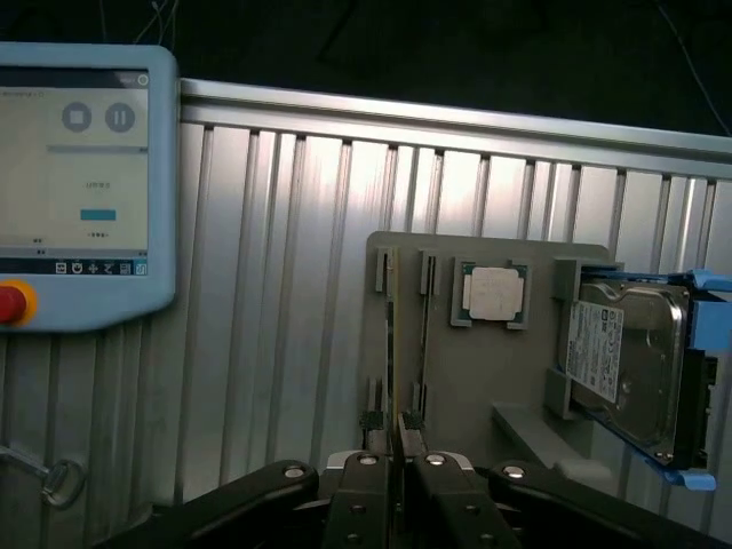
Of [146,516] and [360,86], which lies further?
[360,86]

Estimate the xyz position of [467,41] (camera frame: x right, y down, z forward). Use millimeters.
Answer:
(268, -623, 1167)

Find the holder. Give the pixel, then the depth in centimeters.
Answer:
[503,257], 38.4 centimeters

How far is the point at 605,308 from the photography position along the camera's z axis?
0.312 m

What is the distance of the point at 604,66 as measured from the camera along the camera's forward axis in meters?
1.195

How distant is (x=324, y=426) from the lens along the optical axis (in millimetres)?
395

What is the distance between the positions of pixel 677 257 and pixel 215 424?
434mm

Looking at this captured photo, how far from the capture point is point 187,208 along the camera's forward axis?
387mm

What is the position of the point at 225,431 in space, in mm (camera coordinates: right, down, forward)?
(-122, 134, 396)

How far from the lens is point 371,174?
0.389 m

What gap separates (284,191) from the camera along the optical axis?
1.274ft

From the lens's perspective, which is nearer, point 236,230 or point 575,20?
point 236,230

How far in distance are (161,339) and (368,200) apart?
0.713 ft

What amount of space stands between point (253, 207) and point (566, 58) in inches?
45.14

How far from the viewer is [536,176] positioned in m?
0.389

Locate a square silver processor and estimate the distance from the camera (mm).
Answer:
(495,294), 372 mm

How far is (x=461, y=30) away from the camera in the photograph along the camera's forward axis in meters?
1.166

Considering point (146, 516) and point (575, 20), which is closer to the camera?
point (146, 516)

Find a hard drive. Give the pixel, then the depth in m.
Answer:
(626, 358), 0.284 m

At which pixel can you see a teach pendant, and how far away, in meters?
(81, 183), 0.356 meters

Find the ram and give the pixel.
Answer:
(392, 342)

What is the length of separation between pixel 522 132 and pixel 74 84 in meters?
0.369
